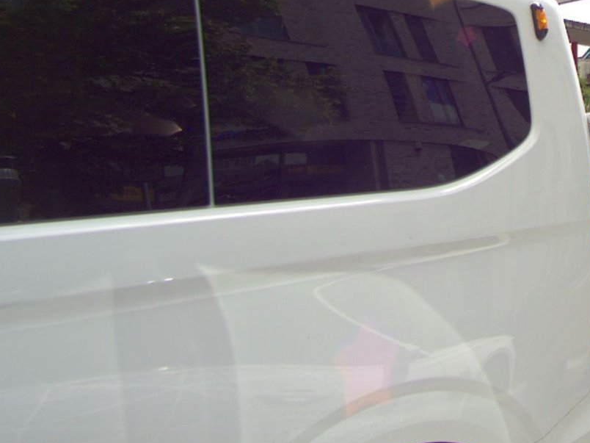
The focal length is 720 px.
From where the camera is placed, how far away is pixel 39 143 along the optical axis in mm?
1341

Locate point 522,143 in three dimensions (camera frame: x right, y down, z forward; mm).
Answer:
(603, -196, 1848)

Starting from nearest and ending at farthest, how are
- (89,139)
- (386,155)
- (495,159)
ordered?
(89,139), (386,155), (495,159)

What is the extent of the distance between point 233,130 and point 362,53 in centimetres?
39

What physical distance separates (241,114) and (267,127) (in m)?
0.07

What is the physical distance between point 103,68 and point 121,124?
0.10 metres

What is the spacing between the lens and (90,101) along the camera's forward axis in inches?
55.1

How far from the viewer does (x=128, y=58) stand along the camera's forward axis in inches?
57.6

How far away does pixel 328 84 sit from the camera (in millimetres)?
1704

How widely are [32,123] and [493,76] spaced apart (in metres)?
1.17

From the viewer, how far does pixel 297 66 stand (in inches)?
62.8

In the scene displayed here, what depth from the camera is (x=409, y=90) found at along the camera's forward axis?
5.80ft

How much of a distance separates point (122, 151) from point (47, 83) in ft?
0.56

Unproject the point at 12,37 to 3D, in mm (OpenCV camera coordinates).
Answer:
(-475, -310, 1341)

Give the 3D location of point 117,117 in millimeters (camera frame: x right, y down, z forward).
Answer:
(-315, -187, 1397)

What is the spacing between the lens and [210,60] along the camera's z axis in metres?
1.45

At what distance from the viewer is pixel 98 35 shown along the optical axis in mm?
1408

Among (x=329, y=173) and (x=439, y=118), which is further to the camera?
(x=439, y=118)

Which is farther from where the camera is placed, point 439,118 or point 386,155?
point 439,118

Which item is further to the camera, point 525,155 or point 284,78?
point 525,155

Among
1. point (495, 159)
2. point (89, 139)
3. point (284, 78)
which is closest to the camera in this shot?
point (89, 139)

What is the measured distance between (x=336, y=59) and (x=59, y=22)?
57 centimetres

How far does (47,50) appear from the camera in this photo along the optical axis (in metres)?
1.41
